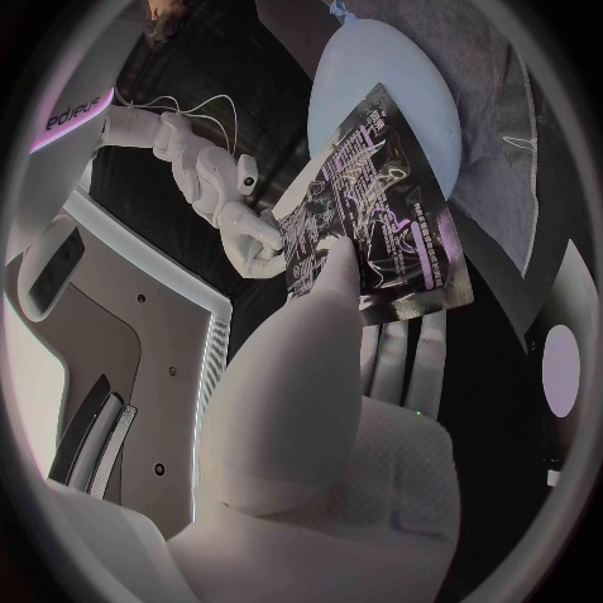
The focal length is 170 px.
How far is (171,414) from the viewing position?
35.48 inches

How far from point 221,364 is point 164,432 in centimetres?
62.4

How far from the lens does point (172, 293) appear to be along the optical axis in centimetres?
121.5

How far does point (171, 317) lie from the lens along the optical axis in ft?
3.763

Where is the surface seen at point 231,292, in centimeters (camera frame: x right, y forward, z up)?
(-66.9, 157.4, 6.8)

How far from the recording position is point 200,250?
1.266 meters

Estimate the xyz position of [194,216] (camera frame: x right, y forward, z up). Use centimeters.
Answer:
(-80.1, 107.7, 50.5)

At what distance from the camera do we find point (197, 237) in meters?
1.186

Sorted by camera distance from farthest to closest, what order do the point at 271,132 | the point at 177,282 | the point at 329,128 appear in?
the point at 177,282
the point at 271,132
the point at 329,128

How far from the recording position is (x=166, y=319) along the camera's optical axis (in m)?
1.113

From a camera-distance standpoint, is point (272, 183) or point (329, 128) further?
point (272, 183)

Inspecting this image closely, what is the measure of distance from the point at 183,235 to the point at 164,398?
39.64 inches

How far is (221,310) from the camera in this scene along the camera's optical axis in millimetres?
1486

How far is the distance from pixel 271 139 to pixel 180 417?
5.245ft

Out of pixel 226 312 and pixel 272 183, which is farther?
pixel 226 312

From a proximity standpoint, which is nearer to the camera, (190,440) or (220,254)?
(190,440)

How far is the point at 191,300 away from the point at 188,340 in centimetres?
29.2

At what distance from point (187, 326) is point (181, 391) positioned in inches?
16.54

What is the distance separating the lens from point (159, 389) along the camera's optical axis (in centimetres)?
90.5

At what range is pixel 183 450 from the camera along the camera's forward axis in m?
0.856

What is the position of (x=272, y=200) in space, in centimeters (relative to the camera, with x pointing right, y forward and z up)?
(-20.4, 110.9, 56.4)

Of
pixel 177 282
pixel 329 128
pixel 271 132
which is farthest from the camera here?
pixel 177 282

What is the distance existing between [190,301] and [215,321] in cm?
26.8
